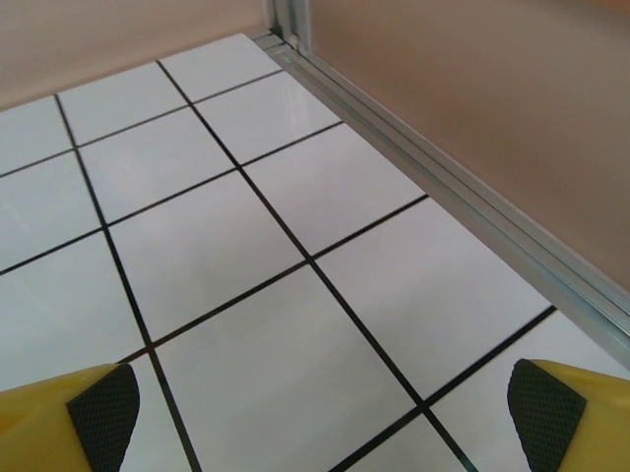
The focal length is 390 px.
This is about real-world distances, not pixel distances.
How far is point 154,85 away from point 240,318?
268mm

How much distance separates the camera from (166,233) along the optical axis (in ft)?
0.83

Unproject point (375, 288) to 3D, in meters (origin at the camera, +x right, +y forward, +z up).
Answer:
(0.034, 0.221, -0.027)

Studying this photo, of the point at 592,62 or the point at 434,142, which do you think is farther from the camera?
the point at 434,142

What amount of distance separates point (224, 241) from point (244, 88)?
17.7cm

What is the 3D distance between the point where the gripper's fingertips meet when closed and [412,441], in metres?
0.10

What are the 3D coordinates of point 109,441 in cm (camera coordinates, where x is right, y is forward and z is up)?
(-4.4, 8.2, -4.3)

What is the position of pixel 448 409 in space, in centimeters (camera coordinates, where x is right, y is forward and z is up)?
(6.2, 17.9, -7.9)

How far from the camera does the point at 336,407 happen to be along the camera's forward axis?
0.18 meters

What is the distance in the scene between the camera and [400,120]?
1.019 feet

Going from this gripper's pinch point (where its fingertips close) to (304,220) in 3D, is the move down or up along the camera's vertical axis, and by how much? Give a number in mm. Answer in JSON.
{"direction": "up", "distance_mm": 47}

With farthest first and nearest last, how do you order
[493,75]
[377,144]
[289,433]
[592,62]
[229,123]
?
[229,123] > [377,144] > [493,75] > [592,62] > [289,433]

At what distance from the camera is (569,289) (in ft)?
0.70

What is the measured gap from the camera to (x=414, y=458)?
168 mm

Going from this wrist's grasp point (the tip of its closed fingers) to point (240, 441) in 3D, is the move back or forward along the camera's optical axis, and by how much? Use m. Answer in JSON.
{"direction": "forward", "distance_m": 0.083}

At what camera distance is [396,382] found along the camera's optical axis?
0.618ft

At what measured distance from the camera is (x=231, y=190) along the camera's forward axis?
0.27 metres

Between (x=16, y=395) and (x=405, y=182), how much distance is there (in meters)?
0.24

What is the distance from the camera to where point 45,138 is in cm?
32.4

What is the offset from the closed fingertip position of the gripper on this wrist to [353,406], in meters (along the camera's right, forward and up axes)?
(0.016, 0.089, -0.044)

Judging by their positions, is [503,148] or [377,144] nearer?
[503,148]

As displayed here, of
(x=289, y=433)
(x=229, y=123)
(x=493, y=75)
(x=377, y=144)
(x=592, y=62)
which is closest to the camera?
(x=289, y=433)

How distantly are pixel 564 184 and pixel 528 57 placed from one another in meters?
0.08

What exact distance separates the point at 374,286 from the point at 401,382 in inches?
2.15

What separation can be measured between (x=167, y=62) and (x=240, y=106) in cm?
11.9

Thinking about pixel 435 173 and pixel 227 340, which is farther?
pixel 435 173

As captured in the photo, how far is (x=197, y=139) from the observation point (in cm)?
31.3
